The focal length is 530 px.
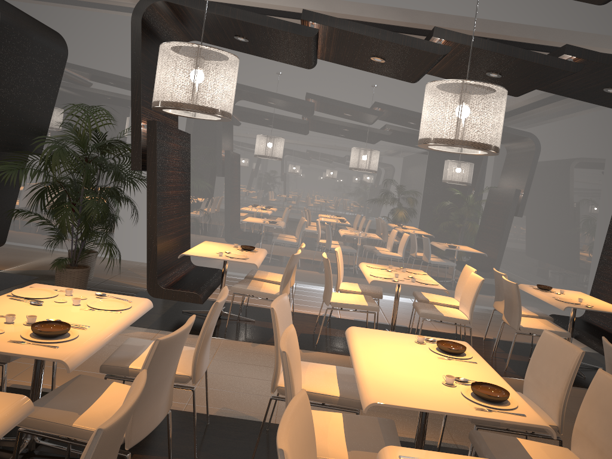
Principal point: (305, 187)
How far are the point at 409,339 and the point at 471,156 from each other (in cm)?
533

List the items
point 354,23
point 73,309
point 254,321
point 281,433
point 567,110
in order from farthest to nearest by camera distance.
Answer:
point 567,110, point 254,321, point 354,23, point 73,309, point 281,433

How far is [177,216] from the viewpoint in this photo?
18.9 ft

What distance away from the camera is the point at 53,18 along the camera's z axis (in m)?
7.99

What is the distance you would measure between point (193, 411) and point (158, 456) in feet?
1.02

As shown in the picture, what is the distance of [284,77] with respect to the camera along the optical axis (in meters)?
7.97

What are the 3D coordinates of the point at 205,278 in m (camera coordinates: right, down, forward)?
(-1.09, 0.98, 5.76)

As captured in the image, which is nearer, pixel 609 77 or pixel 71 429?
pixel 71 429

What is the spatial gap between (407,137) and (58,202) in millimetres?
4861

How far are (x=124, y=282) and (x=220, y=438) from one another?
4.04 metres

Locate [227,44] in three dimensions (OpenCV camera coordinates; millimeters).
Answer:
(-917, -1673, 6165)

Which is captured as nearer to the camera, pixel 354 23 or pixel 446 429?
pixel 446 429

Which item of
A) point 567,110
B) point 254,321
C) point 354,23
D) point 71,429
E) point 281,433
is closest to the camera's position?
point 281,433

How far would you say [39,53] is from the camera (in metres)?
5.79

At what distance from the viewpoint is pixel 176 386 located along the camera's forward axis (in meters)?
2.85

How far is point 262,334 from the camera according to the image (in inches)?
209

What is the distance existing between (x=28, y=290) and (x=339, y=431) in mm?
1993

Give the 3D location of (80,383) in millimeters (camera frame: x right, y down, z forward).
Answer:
(-1081, 942, 2537)

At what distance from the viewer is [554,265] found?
797 cm

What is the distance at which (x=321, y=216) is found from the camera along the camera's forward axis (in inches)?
314

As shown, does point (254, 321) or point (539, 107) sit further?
point (539, 107)

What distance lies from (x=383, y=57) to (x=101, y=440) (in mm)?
4828

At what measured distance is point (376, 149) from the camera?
797 centimetres
